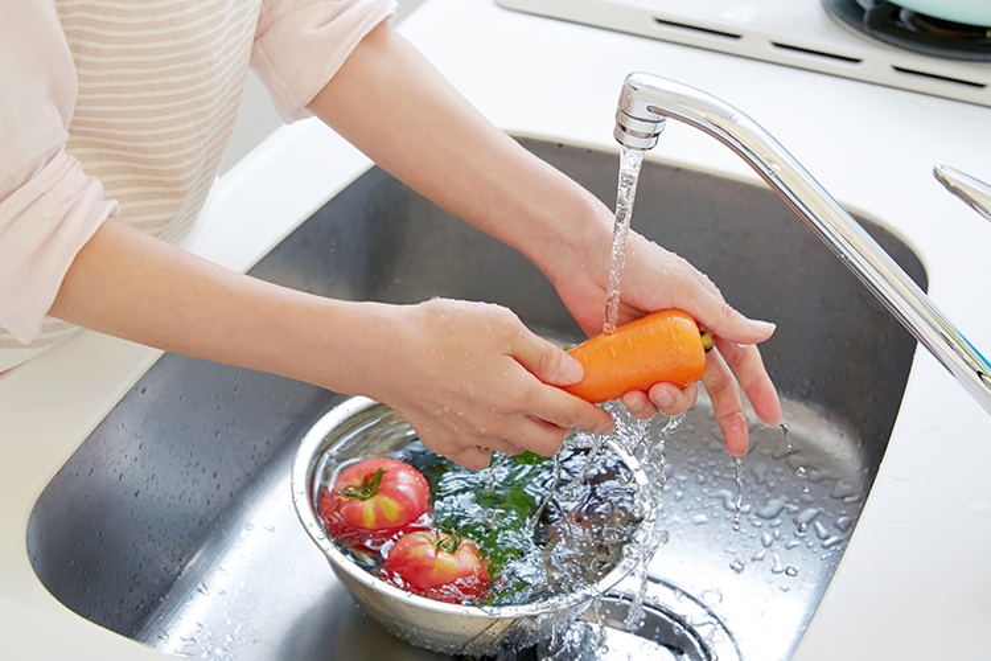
[request] How distant is the red tomato near 438,566 from the kitchen sink near 238,431, in centimetres? Leave out the unit.
[reply] 20.7
[request] How distant is the bowl rim near 399,594 from the orange carrot near 641,356, in centimetres? Leave out the unit.
[reply] 21.0
[request] Does the orange carrot near 641,356 measure less than 2 cm from side to side? Yes or no?
[reply] no
[request] What does the bowl rim near 399,594 measure lengthwise, in centimetres? Leave out the unit.
[reply] 21.5
[request] The length of the red tomato near 438,566 is what, in centimetres? Leave out the unit.
[reply] 6.8
[request] Please tell me the depth of the bowl rim near 399,594 as seen from the camera. Report lengths in centimetres. Leave out the unit.
[reply] 83.4
